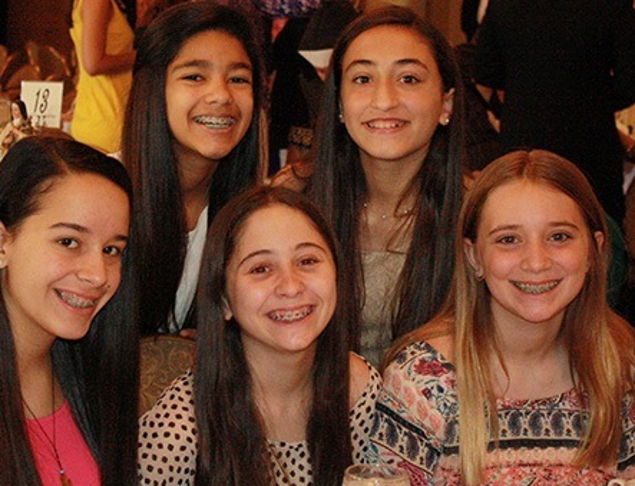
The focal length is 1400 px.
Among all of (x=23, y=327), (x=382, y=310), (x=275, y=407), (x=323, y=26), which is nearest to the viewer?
(x=23, y=327)

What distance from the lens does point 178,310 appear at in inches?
124

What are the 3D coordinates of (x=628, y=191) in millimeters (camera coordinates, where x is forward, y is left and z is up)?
(6134, -1361, 226)

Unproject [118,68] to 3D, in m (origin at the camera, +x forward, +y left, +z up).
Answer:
(5.96, 0.85, 0.75)

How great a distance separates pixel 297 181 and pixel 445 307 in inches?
24.8

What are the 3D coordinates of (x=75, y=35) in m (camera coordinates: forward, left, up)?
(6.14, 1.07, 0.91)

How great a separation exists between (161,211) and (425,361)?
824 millimetres

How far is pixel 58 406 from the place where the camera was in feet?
7.23

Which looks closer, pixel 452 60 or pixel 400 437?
pixel 400 437

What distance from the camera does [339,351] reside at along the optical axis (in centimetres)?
256

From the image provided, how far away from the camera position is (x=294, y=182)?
3201mm

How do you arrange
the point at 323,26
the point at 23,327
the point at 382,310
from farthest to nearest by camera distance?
the point at 323,26 → the point at 382,310 → the point at 23,327

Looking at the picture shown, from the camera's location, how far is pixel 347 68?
3125mm

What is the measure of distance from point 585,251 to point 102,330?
93 centimetres

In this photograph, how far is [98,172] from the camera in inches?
84.7

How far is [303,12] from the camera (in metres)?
6.31

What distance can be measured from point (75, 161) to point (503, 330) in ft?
3.01

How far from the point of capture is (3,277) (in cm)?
212

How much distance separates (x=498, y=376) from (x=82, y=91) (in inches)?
154

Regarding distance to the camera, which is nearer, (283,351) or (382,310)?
(283,351)

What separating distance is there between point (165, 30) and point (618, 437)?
1335 millimetres

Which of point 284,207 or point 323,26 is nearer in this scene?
point 284,207

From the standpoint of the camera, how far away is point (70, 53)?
13522mm
